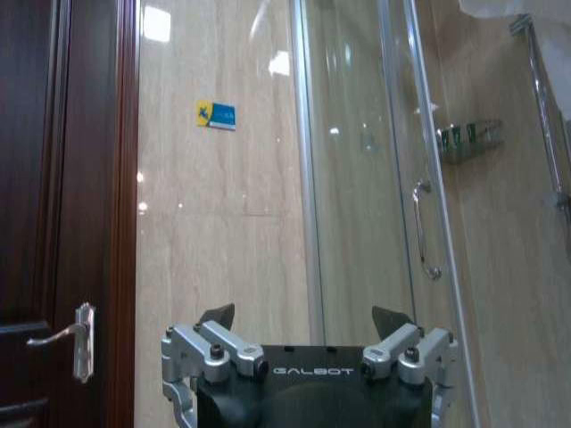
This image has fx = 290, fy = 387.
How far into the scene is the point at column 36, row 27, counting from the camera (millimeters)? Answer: 818 mm
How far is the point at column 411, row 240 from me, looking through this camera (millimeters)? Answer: 634 mm
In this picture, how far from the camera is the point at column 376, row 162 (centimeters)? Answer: 75.0 cm
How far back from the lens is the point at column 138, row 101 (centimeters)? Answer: 80.8 cm
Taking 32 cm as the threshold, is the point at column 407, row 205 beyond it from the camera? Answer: Yes
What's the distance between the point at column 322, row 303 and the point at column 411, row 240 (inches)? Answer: 14.8 in
